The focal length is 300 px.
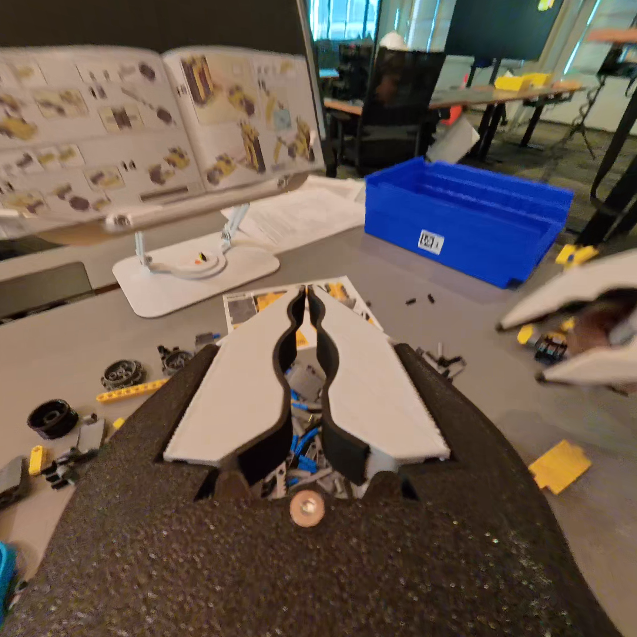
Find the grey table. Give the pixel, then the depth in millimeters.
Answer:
(376, 270), 494 millimeters

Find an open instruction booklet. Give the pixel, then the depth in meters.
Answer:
[138,128], 0.275 meters

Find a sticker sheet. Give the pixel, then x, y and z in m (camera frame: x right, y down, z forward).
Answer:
[246, 305], at (-0.102, -0.018, 0.413)

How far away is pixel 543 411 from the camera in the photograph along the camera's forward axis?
0.314 metres

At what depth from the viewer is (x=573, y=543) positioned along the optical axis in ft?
0.755

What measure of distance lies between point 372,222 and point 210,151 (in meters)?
0.327

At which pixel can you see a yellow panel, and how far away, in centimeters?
(559, 466), 25.8 centimeters

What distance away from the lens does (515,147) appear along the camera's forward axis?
4239 millimetres

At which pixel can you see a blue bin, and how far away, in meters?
[465, 217], 0.444 meters

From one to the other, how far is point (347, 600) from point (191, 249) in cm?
53.9

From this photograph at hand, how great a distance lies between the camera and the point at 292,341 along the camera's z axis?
4.14 inches

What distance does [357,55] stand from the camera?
2096 mm

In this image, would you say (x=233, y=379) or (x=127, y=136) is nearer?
(x=233, y=379)

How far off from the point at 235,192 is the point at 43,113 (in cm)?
16.7

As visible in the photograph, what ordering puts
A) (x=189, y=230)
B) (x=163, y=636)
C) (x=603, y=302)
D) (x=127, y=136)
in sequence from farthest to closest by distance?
(x=189, y=230)
(x=127, y=136)
(x=603, y=302)
(x=163, y=636)

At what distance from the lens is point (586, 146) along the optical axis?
4324 millimetres

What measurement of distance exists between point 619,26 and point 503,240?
7.299 metres

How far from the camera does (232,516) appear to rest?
0.050 metres

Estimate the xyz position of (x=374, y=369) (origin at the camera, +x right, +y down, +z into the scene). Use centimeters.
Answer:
(1.6, 1.5, 8.7)

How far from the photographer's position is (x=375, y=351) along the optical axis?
9.4 cm

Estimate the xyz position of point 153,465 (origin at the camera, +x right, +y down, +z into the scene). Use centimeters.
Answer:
(-3.5, 3.1, 6.1)

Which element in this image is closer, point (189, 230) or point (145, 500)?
point (145, 500)

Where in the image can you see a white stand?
[200, 278]
